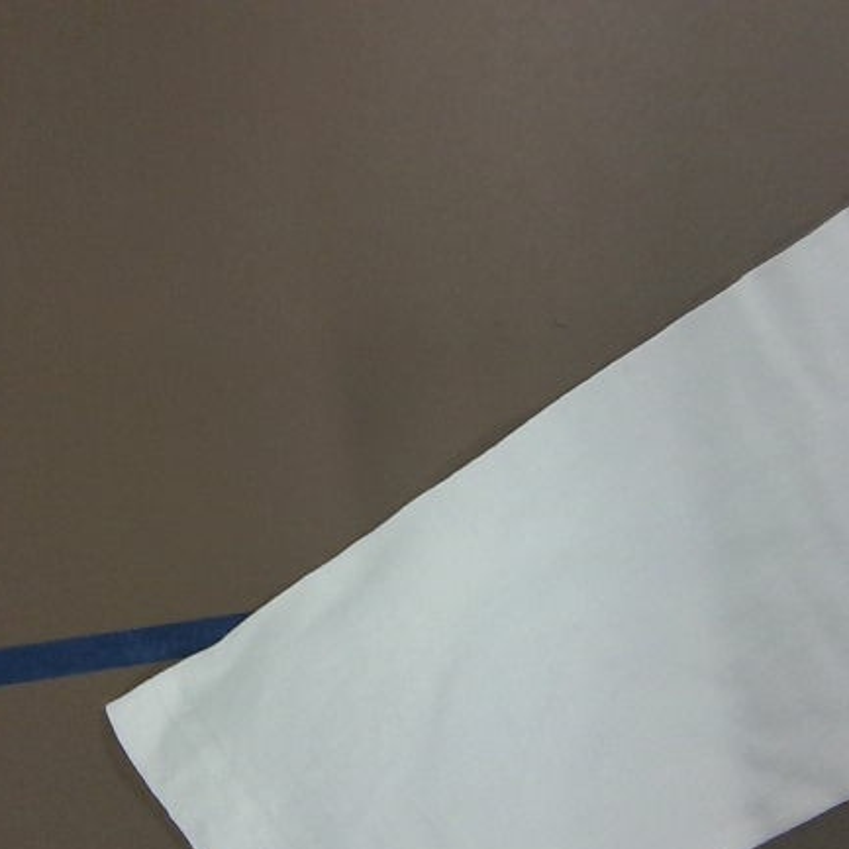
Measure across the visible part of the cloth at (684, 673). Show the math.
True span ≈ 15.1 cm
Opposite edges: (521, 426), (787, 829)
Span in the image = √((787 - 521)² + (829 - 426)²) = 483 px
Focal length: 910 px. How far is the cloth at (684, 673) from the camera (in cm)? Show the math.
Distance from the camera = focal length · true span / span in the image = 910 · 15.1 / 483 = 28.4 cm
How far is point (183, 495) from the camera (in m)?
0.257
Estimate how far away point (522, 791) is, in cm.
26.7
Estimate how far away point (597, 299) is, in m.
0.287
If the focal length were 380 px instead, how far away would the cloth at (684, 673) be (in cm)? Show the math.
Distance from the camera = focal length · true span / span in the image = 380 · 15.1 / 483 = 11.9 cm
